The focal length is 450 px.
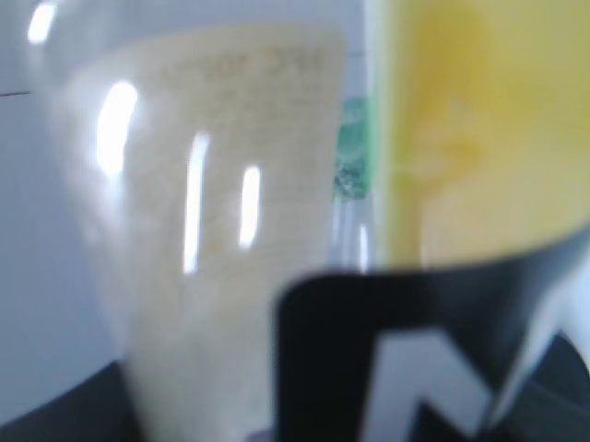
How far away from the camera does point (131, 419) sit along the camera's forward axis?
6.7 centimetres

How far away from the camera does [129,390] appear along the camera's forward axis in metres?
0.075

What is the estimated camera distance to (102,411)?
0.224ft

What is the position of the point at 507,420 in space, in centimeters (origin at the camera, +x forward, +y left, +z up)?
(6.6, -3.0, -3.1)

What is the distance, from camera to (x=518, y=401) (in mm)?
73

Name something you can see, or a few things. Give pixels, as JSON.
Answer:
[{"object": "blurred NFC orange juice", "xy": [460, 138]}]

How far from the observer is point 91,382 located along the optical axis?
7.8 cm

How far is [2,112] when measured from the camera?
0.271m

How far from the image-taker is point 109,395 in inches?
2.88

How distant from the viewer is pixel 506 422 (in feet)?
0.217
